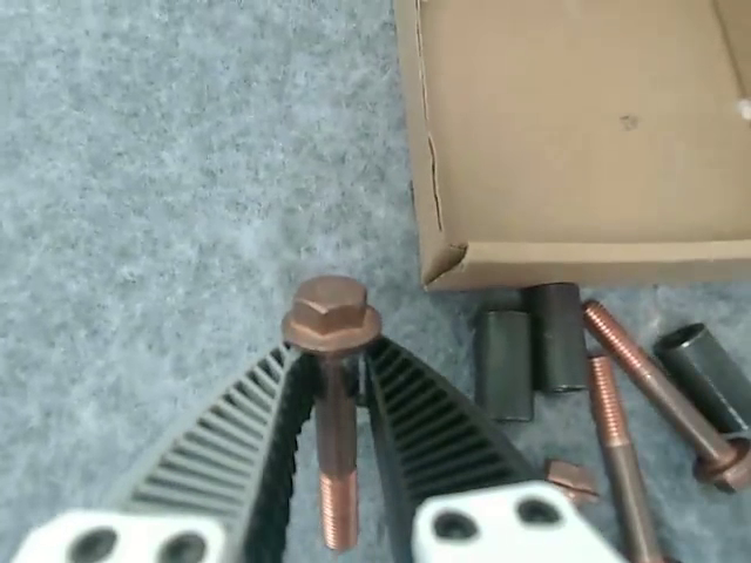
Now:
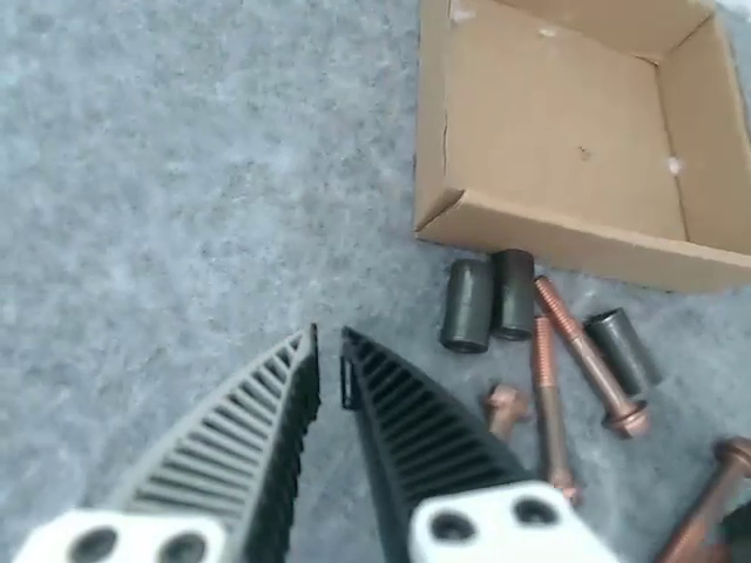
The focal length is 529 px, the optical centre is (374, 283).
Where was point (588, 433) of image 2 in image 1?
[678, 489]
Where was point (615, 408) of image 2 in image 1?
[709, 456]
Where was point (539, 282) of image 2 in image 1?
[590, 309]
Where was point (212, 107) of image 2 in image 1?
[162, 184]
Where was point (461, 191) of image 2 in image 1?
[463, 248]
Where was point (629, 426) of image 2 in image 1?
[730, 479]
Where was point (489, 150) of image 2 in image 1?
[505, 152]
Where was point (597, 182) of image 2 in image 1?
[651, 158]
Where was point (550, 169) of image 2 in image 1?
[588, 157]
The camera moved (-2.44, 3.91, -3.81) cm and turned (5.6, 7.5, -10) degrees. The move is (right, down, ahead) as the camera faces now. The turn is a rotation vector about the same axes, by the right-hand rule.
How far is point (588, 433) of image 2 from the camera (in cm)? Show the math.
Same point in image 1: (678, 489)
Lens distortion: small
Corrected for the turn = (678, 489) rotated by (-5.6, -7.5, 10) degrees = (561, 580)
Shift in y = 580 - 433 = 147 px
Pixels from centre = 580 - 283 = 297 px
Depth = (focal length * move down - pixels from centre * move ahead) / shift = (529 * 3.91 - 297 * (-3.81)) / 147 = (2068.39 - (-1131.57)) / 147 = 3199.96 / 147 = 21.8 cm
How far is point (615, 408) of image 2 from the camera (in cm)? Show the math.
Same point in image 1: (709, 456)
Lens distortion: small
Corrected for the turn = (709, 456) rotated by (-5.6, -7.5, 10) degrees = (593, 550)
Shift in y = 550 - 408 = 142 px
Pixels from centre = 550 - 283 = 267 px
Depth = (focal length * move down - pixels from centre * move ahead) / shift = (529 * 3.91 - 267 * (-3.81)) / 142 = (2068.39 - (-1017.27)) / 142 = 3085.66 / 142 = 21.7 cm
